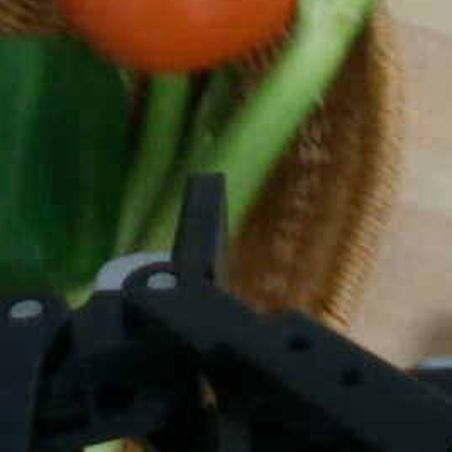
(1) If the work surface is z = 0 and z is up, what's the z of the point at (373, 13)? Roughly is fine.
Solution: Approx. 9cm.
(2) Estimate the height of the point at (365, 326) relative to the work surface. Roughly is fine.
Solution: Approx. 0cm.
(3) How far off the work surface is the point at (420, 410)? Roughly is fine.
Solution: Approx. 29cm.
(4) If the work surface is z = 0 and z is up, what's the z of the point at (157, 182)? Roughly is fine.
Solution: Approx. 4cm.
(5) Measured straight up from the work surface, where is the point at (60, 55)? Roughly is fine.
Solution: Approx. 9cm.
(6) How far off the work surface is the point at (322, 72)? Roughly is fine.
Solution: Approx. 8cm.
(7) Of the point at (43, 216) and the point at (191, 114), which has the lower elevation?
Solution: The point at (191, 114).
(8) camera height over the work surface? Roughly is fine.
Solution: Approx. 40cm.
